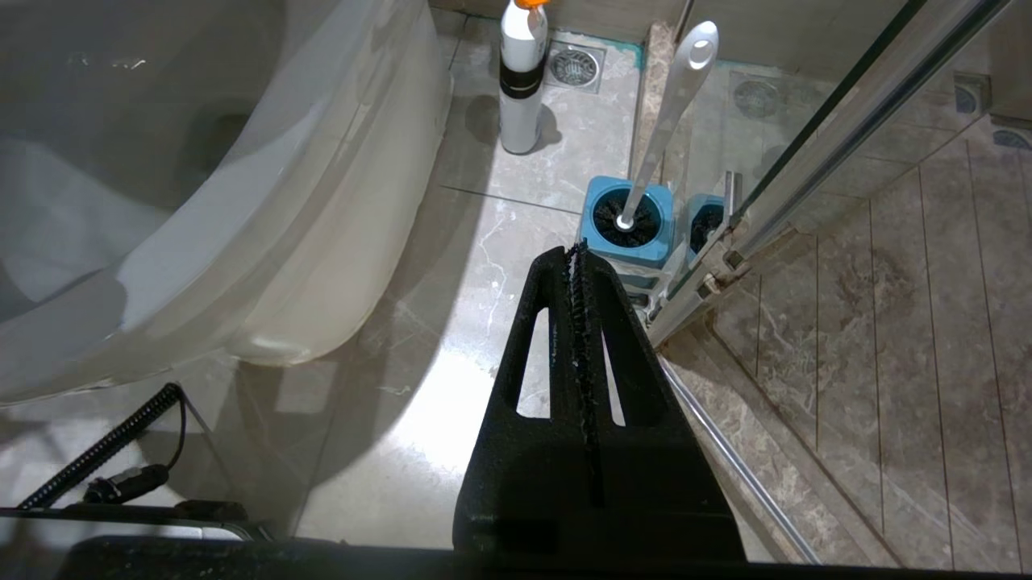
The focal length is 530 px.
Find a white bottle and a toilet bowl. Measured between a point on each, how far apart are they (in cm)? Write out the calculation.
White bottle: pixel (525, 35), depth ≈ 66.7 cm
Toilet bowl: pixel (223, 123), depth ≈ 62.5 cm
Gap in the image plane ≈ 38.2 cm
Depth gap = 66.7 − 62.5 = 4.2 cm
Distance = √(gap in the image plane² + depth gap²) = √(38.2² + 4.2²) = 38.4 cm
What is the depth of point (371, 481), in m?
0.656
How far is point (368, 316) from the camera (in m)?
0.731
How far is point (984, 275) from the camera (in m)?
0.766
